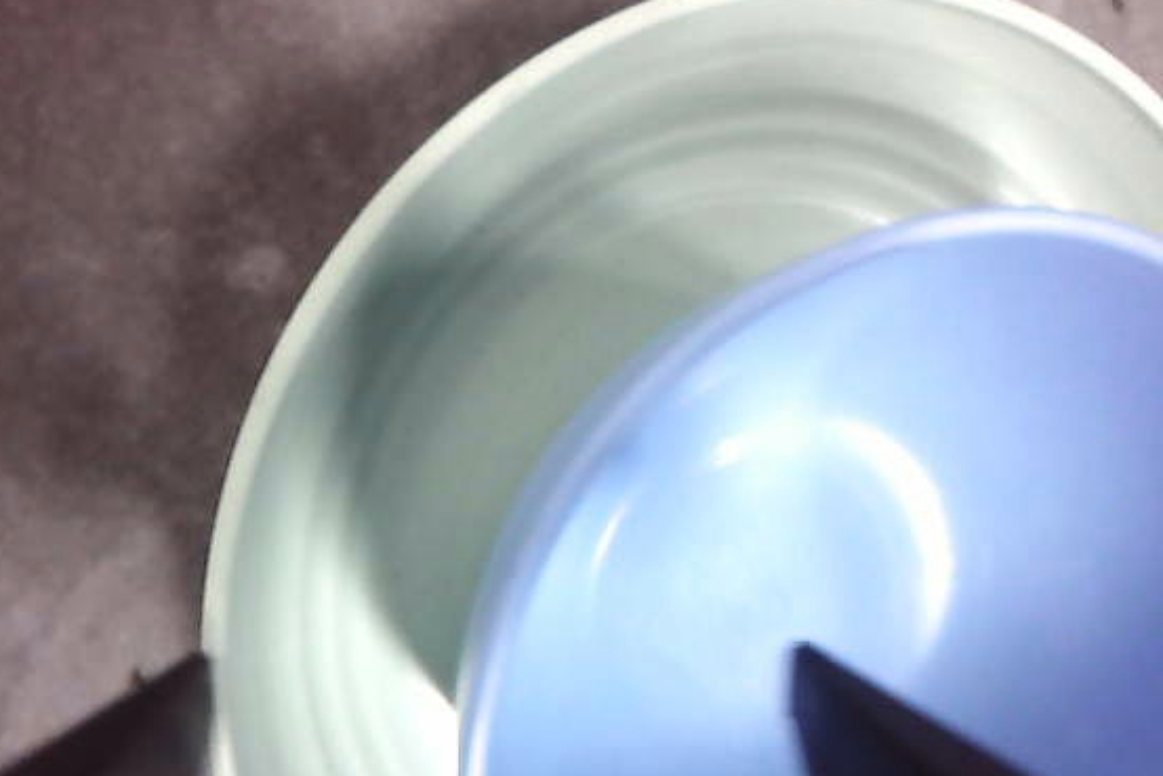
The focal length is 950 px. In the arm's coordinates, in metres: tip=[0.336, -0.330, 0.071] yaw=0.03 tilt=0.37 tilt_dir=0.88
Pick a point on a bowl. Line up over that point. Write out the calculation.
Bowl: at (739, 123)
Spot straight below the gripper: (455, 601)
Offset right in the picture ≈ 0.046 m
Offset up in the picture ≈ 0.079 m
Picture right, in the arm's axes = (cos(yaw), sin(yaw)) = (cos(0.03), sin(0.03)) = (1.000, 0.030)
Picture up, in the arm's axes = (-sin(yaw), cos(yaw)) = (-0.030, 1.000)
Move = offset right × picture right + offset up × picture up = 0.046 × (1.000, 0.030) + 0.079 × (-0.030, 1.000) = (0.044, 0.080) m
Goal = tip + move = (0.336, -0.330) + (0.044, 0.080) = (0.380, -0.250) m
Distance to move = √(0.044² + 0.080²) = 0.091 m
Lined up already (within 0.02 m)? 0.091 ≥ 0.02, so no
